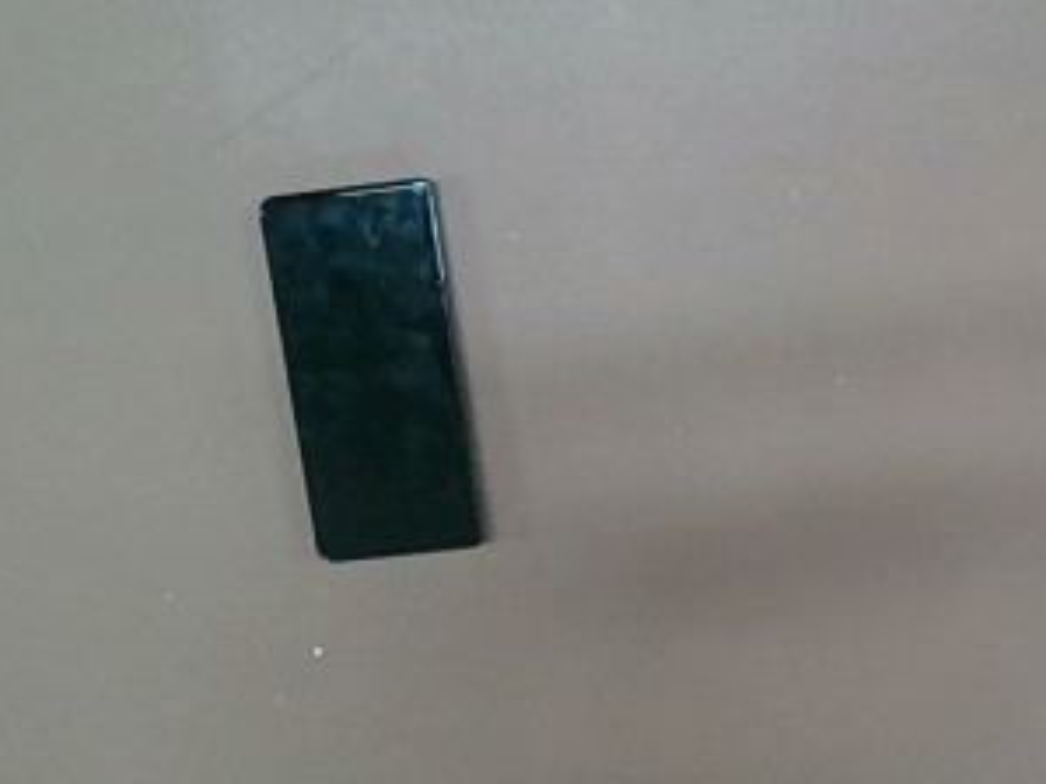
<question>I'm curious how wide the phone at (358,267) is.</question>
<answer>7.2 centimeters</answer>
<question>Along whichever side is longest, how long is the phone at (358,267)?</question>
<answer>15.6 centimeters</answer>
